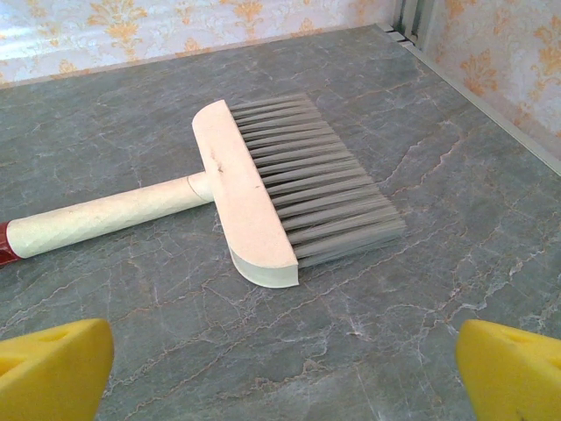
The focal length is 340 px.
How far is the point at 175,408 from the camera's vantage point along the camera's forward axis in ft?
0.48

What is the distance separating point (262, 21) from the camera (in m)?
0.41

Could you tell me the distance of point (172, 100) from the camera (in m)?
0.31

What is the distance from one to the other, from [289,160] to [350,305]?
113 mm

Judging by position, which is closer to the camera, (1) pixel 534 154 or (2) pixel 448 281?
(2) pixel 448 281

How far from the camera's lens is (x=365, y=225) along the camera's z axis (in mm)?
192

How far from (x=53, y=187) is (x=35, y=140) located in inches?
2.74

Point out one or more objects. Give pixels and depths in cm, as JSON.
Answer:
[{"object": "brush", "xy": [255, 194], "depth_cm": 19.7}]

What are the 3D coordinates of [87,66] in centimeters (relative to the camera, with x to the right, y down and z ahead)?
(-22.4, -16.1, 38.5)

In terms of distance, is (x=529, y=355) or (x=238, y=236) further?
(x=238, y=236)

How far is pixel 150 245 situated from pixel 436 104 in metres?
0.25

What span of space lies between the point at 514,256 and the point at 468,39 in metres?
0.29

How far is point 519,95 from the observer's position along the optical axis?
323 millimetres

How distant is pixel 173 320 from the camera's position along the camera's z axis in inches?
6.83

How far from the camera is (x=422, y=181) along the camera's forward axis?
229mm

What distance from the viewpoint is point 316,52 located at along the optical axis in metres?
0.36

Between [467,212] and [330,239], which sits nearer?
[330,239]

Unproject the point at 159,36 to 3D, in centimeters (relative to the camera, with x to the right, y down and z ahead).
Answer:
(-14.2, -19.5, 38.8)
